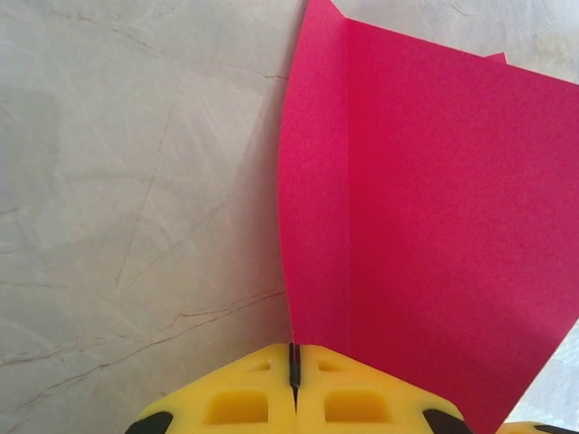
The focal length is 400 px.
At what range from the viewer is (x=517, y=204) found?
3.85 inches

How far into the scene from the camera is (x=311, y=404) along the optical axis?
6.5 centimetres

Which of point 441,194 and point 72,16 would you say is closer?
point 72,16

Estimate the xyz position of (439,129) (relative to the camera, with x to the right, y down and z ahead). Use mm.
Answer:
(39, -22, 101)

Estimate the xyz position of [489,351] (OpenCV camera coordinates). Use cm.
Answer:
(5.4, 3.6, 10.6)

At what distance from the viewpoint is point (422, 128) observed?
0.336 ft

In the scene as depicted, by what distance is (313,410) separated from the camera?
6.3cm

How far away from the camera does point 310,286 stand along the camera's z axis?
0.340 ft

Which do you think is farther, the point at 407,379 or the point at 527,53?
the point at 527,53

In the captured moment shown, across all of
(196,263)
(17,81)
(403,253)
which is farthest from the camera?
(403,253)

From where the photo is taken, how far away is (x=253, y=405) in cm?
7.1

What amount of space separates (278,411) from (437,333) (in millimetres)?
62

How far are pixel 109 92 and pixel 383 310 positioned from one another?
0.086 meters

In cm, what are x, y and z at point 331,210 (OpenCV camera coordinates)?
(1.1, -0.2, 10.7)

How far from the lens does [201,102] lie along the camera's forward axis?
0.269ft

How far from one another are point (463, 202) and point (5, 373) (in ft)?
0.340

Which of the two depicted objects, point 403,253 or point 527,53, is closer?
point 403,253

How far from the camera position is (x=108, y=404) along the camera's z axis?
0.257 feet

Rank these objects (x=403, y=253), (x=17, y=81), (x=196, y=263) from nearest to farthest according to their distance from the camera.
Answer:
(x=17, y=81) → (x=196, y=263) → (x=403, y=253)

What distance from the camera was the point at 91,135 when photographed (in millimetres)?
70

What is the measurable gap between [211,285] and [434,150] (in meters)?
0.065

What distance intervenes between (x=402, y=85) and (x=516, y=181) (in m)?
0.037

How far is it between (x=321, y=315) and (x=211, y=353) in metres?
0.031
